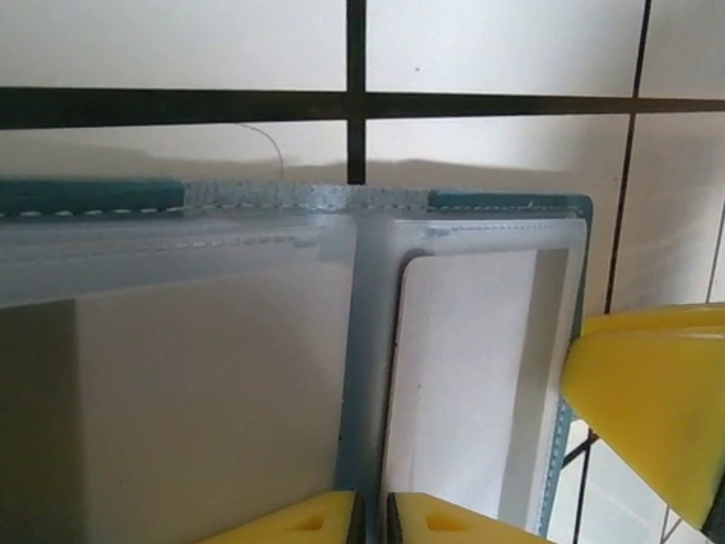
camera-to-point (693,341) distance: 107 mm
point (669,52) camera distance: 165 mm
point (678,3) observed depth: 163 mm
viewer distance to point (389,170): 98 mm
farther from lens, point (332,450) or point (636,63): point (636,63)
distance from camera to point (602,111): 145 mm
